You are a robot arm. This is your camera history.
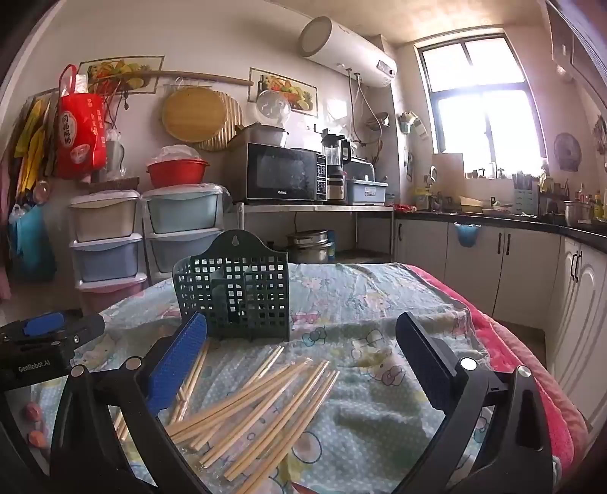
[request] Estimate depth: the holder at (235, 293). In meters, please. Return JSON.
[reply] {"answer_m": 0.320}
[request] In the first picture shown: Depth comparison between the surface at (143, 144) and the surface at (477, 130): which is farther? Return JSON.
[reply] {"answer": "surface at (477, 130)"}
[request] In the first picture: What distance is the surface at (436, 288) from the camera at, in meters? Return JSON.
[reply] {"answer_m": 0.482}
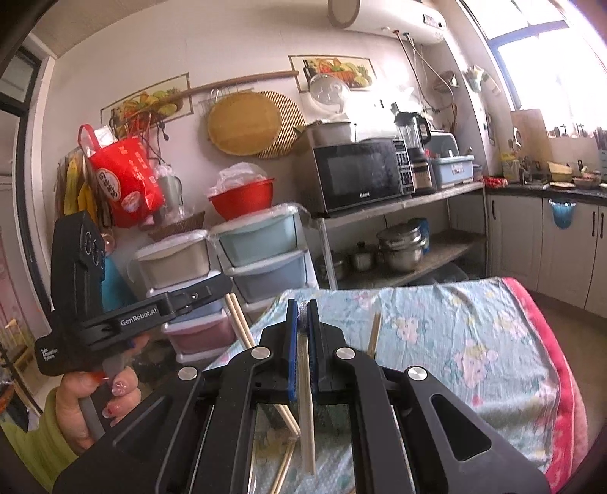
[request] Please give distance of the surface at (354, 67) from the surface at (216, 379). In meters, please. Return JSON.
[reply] {"answer_m": 1.667}
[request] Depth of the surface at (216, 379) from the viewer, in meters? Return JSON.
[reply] {"answer_m": 0.070}
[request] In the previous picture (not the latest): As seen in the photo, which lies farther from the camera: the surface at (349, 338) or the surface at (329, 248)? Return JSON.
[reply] {"answer": "surface at (329, 248)"}
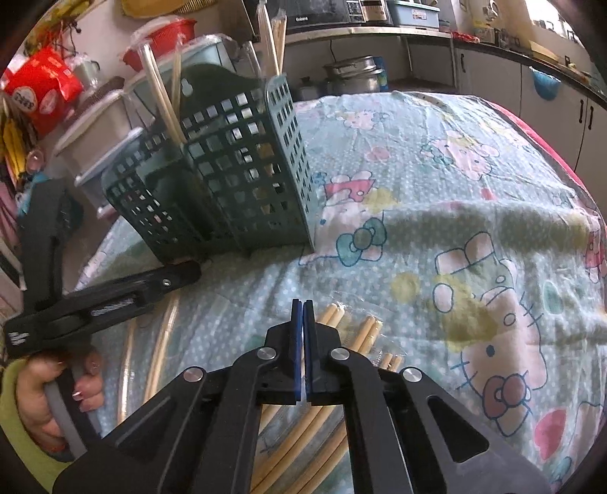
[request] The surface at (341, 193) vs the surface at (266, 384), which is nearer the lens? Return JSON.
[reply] {"answer": "surface at (266, 384)"}
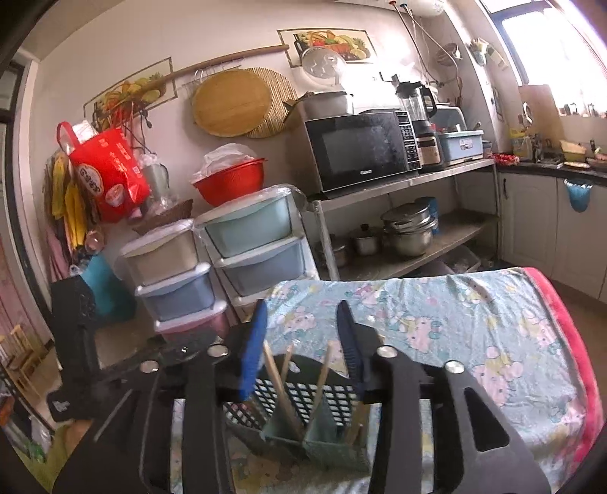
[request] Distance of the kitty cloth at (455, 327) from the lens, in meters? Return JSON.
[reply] {"answer_m": 0.350}
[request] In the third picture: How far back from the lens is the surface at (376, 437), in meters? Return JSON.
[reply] {"answer_m": 0.041}
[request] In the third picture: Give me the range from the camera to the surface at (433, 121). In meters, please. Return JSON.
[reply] {"answer_m": 0.279}
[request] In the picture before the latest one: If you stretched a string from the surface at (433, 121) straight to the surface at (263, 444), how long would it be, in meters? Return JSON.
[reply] {"answer_m": 0.421}
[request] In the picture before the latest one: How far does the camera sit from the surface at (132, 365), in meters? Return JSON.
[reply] {"answer_m": 0.144}
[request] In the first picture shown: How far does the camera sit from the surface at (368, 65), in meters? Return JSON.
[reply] {"answer_m": 1.375}
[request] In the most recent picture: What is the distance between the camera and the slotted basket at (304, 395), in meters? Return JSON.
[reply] {"answer_m": 0.240}
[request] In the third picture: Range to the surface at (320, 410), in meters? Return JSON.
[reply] {"answer_m": 0.100}
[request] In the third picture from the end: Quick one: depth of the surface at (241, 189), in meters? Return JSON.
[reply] {"answer_m": 0.810}
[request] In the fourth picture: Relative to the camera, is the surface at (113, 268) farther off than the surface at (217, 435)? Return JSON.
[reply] {"answer": true}
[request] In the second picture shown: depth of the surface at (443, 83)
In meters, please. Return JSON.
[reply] {"answer_m": 1.133}
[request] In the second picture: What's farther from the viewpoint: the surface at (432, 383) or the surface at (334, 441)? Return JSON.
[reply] {"answer": "surface at (334, 441)"}
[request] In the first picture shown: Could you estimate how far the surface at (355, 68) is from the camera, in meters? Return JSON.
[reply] {"answer_m": 1.405}
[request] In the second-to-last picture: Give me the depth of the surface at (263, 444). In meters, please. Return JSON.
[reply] {"answer_m": 0.093}
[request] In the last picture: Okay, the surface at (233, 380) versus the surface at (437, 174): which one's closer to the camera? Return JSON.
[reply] {"answer": "surface at (233, 380)"}
